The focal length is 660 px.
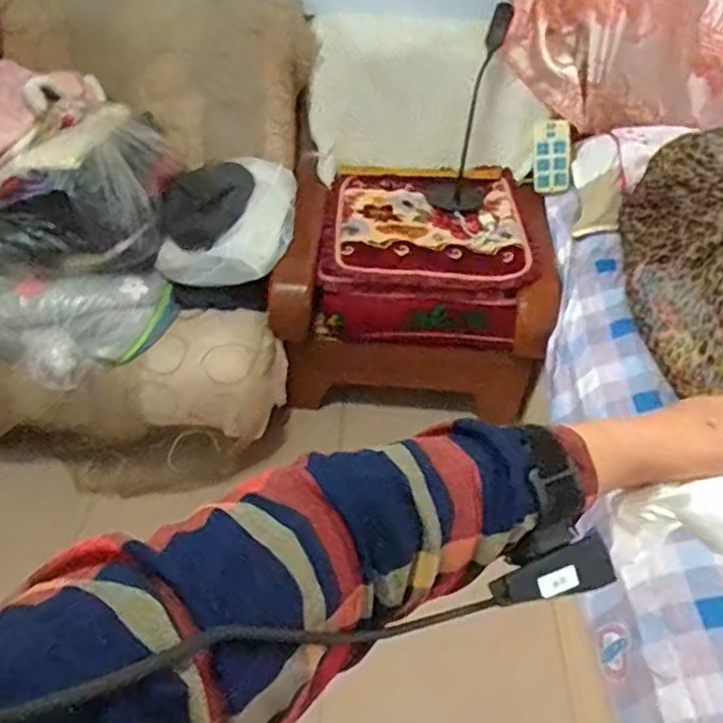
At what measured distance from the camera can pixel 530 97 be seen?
1.708 metres

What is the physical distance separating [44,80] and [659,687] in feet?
5.257

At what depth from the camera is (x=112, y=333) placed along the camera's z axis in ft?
4.514

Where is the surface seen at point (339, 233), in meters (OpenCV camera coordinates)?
(-0.055, -0.314, 1.609)

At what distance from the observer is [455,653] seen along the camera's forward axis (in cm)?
131.1

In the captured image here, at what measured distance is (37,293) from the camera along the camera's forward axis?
1.347 meters

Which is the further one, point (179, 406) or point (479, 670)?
point (179, 406)

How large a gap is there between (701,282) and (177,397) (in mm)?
1082

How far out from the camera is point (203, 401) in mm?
1508

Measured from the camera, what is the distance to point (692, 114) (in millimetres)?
1694

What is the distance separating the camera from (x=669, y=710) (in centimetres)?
94.6

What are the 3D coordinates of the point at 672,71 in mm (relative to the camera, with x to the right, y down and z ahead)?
(774, -724, 1645)

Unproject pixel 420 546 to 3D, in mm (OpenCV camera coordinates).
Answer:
(30, 93, 335)

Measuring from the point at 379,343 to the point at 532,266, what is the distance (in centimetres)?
40.0

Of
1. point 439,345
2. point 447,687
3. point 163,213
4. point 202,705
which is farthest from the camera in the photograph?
point 439,345

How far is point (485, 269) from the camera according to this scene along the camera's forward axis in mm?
1552

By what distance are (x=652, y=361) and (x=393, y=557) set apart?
1118mm

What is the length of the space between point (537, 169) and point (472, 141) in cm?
18.6

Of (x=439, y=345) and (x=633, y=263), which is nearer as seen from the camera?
(x=633, y=263)

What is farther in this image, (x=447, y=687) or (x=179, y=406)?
(x=179, y=406)

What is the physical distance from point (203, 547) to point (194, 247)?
1373 mm

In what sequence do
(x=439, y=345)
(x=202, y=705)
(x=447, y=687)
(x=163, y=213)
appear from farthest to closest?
1. (x=439, y=345)
2. (x=163, y=213)
3. (x=447, y=687)
4. (x=202, y=705)

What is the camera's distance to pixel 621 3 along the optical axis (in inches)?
60.71
